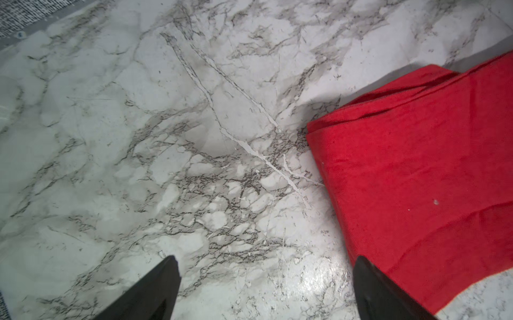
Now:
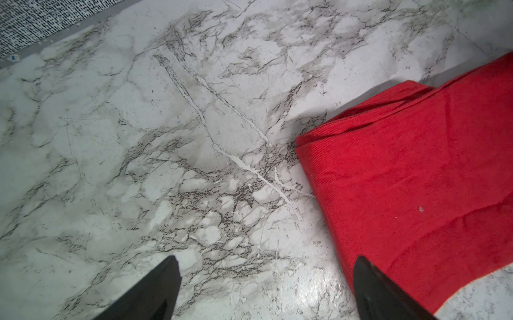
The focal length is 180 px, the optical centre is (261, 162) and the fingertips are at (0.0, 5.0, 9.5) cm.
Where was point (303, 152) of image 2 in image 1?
[315, 138]
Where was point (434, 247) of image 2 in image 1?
[448, 241]
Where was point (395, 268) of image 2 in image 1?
[404, 261]
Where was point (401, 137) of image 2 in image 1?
[420, 125]
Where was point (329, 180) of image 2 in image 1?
[341, 169]
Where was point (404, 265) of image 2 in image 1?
[415, 258]
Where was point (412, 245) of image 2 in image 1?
[423, 239]
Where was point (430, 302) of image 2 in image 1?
[440, 296]
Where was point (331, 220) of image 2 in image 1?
[340, 210]
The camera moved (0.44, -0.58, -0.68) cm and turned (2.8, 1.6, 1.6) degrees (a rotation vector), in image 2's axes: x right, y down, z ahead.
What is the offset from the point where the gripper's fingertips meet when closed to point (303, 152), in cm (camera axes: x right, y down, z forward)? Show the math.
In image 1: (315, 138)
Lens distortion: small
With the camera's turn undone = (315, 138) rotated by (-2.8, -1.6, -1.6) degrees = (309, 146)
Parallax in x = 309 - 303 = 6 px, too small to triangulate
Estimated depth: about 21.5 cm
Right of the camera = (x - centre x) * depth / focal length = (303 - 261) * 21.5 / 180 = 5.0 cm
Down from the camera = (y - centre y) * depth / focal length = (152 - 162) * 21.5 / 180 = -1.2 cm
Offset = (right, down, depth) - fingertips = (5.0, -1.2, 21.5) - (0.0, 5.0, 9.5) = (5.0, -6.2, 12.0) cm
Would closing now pinch that exact spot? no
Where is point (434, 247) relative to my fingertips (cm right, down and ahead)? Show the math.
In image 1: (448, 241)
Lens distortion: small, but non-square pixels can throw off triangulation
Estimated depth: about 22.7 cm
Right of the camera: about 21.9 cm
Down from the camera: about 10.0 cm
Offset = (right, down, depth) - fingertips = (21.9, 10.0, 22.7) - (0.0, 5.0, 9.5) = (21.9, 5.0, 13.2) cm
Would closing now pinch that exact spot? no
